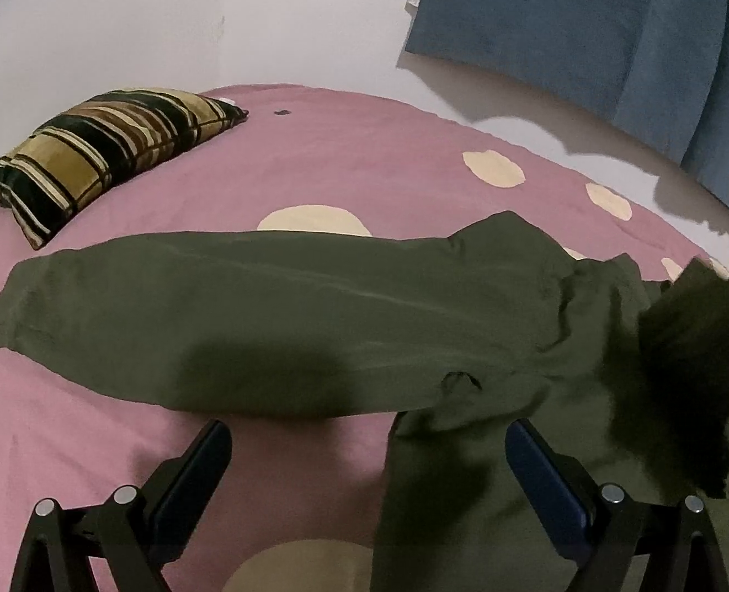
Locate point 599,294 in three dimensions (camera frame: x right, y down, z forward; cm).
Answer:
(21.8, -0.7, 26.3)

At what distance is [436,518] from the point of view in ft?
0.420

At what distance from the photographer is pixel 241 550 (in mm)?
116

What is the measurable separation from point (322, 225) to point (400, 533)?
0.829 feet

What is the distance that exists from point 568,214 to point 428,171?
0.212 meters

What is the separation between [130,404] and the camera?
15.4 cm

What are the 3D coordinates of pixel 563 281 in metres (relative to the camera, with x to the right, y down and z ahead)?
(0.178, -0.017, 0.269)

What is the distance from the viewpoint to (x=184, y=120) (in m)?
0.409

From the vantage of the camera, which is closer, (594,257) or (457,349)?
(457,349)

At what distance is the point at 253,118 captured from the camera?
50.5cm

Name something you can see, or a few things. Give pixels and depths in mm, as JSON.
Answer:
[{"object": "dark olive-green zip jacket", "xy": [420, 356], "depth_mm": 178}]

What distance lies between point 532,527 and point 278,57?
106.8 cm

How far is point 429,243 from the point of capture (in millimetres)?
283

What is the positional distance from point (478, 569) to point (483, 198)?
38.9 centimetres

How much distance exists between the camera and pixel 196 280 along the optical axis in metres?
0.212

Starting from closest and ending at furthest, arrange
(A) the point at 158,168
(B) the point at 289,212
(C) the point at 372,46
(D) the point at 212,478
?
(D) the point at 212,478
(B) the point at 289,212
(A) the point at 158,168
(C) the point at 372,46

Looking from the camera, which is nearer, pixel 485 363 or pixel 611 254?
pixel 485 363

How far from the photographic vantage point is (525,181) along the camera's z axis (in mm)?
456
